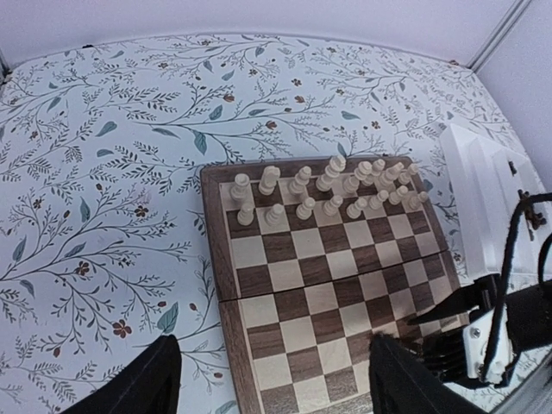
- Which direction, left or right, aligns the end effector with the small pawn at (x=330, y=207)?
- Right.
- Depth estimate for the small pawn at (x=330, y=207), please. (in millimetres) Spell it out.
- Three hundred seven millimetres.
